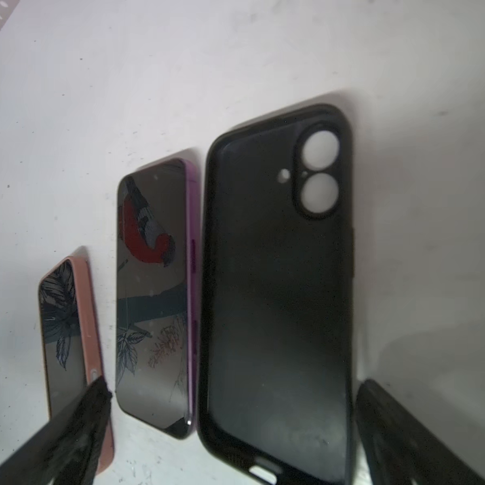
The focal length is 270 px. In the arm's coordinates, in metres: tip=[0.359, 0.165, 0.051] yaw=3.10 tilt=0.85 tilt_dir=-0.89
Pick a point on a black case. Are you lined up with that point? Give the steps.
Black case: at (273, 411)
Going straight down, the gripper lands at: (277, 367)
Error right in the picture: about -0.004 m
Error up in the picture: about -0.019 m
Picture right, in the arm's axes = (cos(yaw), sin(yaw)) = (cos(3.10), sin(3.10)) = (-0.999, 0.042)
Picture up, in the arm's axes = (-sin(yaw), cos(yaw)) = (-0.042, -0.999)
Move = error right * picture right + error up * picture up = -0.004 * (-0.999, 0.042) + (-0.019) * (-0.042, -0.999) = (0.005, 0.019) m
New position = tip + move = (0.359, 0.165) + (0.005, 0.019) = (0.364, 0.184) m
Distance to move = sqrt(0.005^2 + 0.019^2) = 0.01965 m
Lined up (within 0.02 m)? 0.01965 < 0.02, so yes
